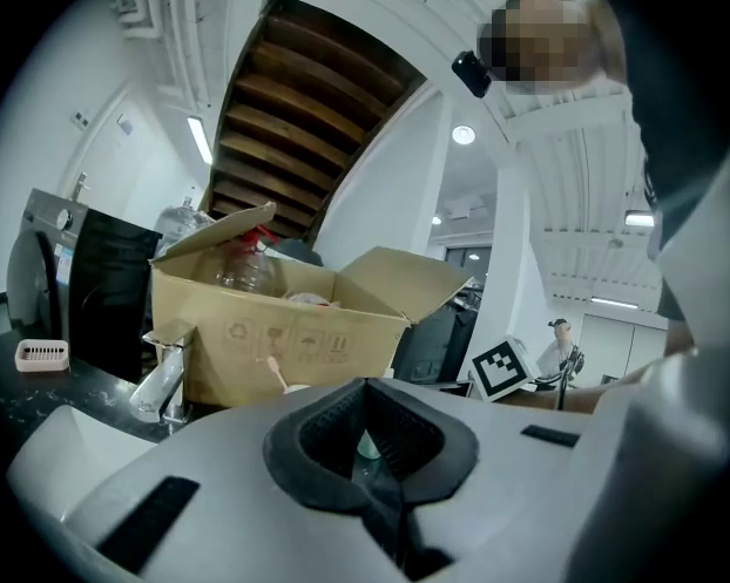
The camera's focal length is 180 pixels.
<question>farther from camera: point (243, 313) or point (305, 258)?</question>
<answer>point (305, 258)</answer>
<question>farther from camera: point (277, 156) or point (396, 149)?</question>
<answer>point (277, 156)</answer>
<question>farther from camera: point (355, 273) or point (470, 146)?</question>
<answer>point (470, 146)</answer>
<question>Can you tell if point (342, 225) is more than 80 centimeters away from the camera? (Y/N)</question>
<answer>Y</answer>
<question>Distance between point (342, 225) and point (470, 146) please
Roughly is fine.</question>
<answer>about 420 centimeters</answer>
